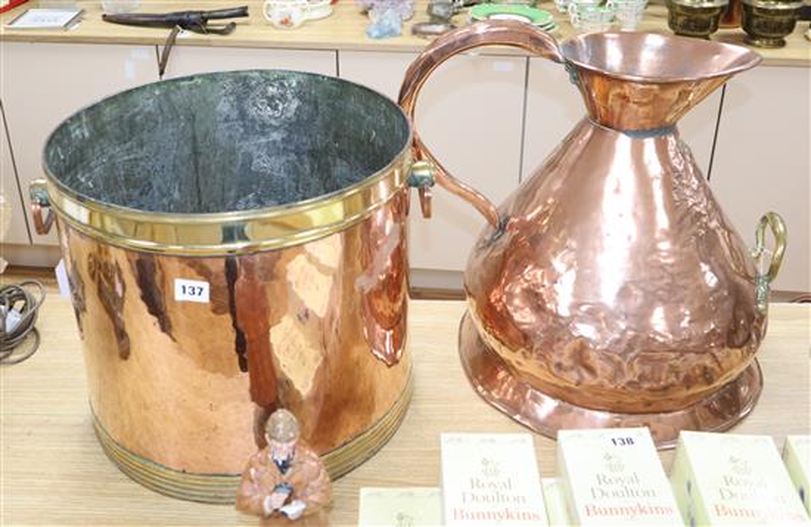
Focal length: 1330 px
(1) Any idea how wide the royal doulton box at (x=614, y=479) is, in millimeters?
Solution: 107 mm
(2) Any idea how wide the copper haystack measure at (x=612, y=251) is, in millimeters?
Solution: 409 mm
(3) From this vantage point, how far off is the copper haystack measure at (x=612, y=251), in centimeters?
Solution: 136.2 cm
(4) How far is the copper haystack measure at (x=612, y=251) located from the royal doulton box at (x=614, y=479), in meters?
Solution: 0.239 m
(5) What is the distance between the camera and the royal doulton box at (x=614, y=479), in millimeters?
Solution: 1261 mm
